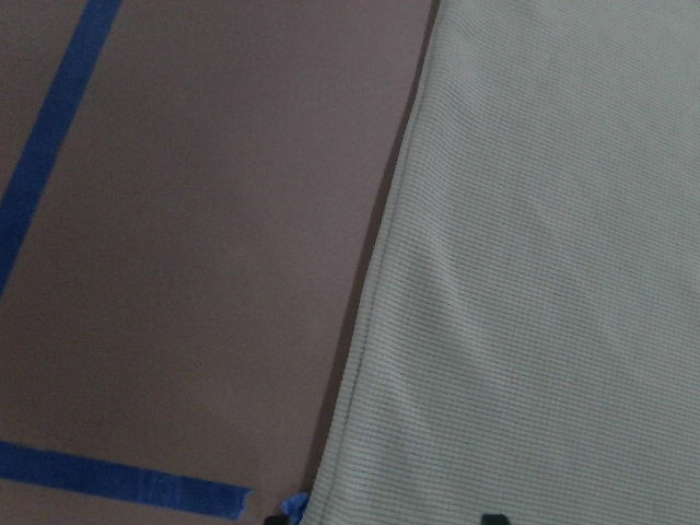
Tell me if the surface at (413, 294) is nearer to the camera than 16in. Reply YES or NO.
YES.
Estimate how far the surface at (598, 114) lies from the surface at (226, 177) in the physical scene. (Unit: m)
0.162m.
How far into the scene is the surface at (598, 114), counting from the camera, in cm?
22.1cm.
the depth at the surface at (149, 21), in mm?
174mm.
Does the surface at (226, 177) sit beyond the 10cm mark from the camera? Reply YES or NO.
YES.
